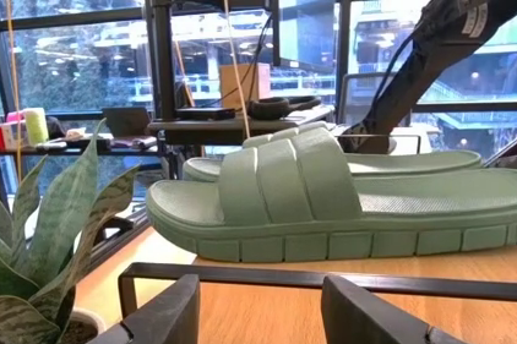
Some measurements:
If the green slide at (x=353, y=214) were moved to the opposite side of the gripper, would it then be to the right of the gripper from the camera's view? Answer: no
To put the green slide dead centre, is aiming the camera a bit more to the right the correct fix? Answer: yes
